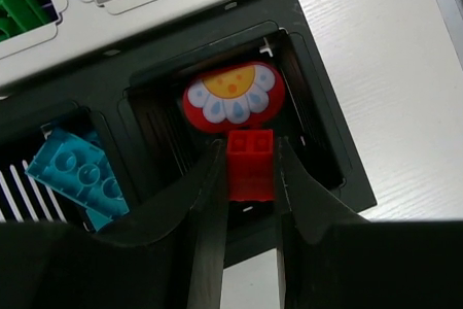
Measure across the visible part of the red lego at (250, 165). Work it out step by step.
Real size: about 2.5 cm
Edges: (250, 130), (250, 200)
Size in the image = 200 - 130 = 70 px
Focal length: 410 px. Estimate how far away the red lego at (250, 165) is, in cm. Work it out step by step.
Depth = focal length * real size / size in the image = 410 * 2.5 / 70 = 14.6 cm
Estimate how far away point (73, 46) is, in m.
0.17
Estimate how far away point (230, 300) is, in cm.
31.4
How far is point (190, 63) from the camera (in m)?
0.18
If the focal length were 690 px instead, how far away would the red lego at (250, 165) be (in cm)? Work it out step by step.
Depth = focal length * real size / size in the image = 690 * 2.5 / 70 = 24.6 cm
